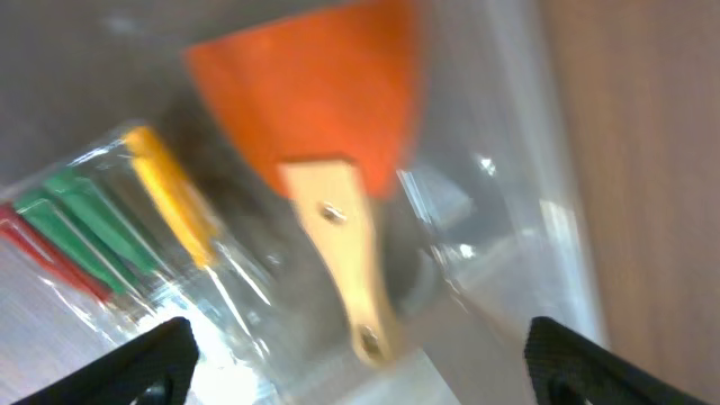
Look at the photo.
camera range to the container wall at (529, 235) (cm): 24.9
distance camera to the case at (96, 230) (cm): 16.6
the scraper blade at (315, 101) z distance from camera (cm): 14.5
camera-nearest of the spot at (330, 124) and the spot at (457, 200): spot at (330, 124)
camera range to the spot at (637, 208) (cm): 27.6
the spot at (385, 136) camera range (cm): 15.1
